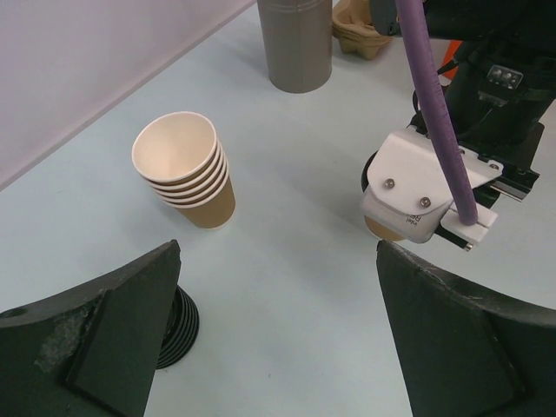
[request] So how far away from us is the spot at pixel (229, 98) in this picture?
[reply] 549 millimetres
[request] Find the distance between the spot at pixel (354, 126) and the spot at pixel (234, 362).
[reply] 352 millimetres
[request] distance the spot at pixel (490, 334) and the spot at pixel (296, 316)
[reply] 324 millimetres
[request] If I'm looking through this camera, how far away is the spot at pixel (354, 126)?
[reply] 494 millimetres
